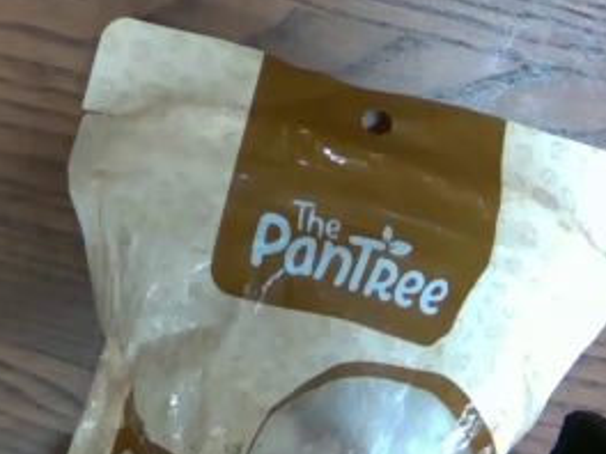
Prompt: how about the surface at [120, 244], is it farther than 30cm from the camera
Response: No

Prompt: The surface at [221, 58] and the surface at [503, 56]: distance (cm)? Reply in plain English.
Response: Measured in 3D, the distance from the surface at [221, 58] to the surface at [503, 56] is 7.8cm.

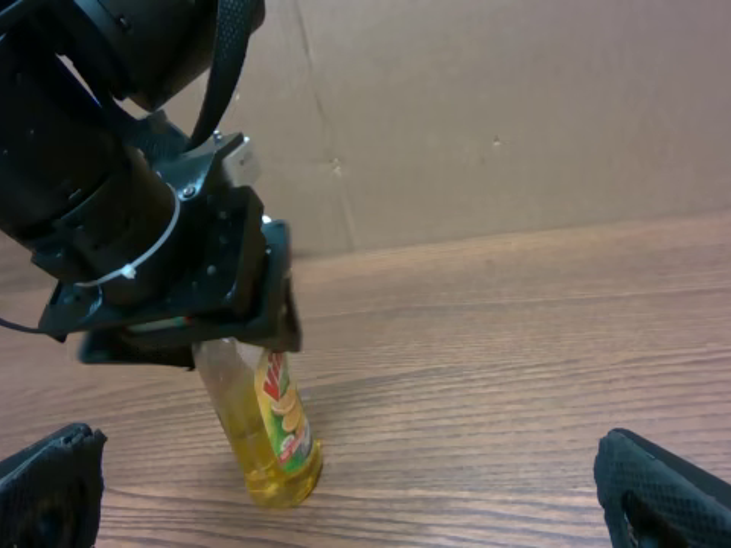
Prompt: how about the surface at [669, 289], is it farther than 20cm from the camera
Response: Yes

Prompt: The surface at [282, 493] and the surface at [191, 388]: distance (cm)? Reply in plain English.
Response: Measured in 3D, the distance from the surface at [282, 493] to the surface at [191, 388] is 18.2cm.

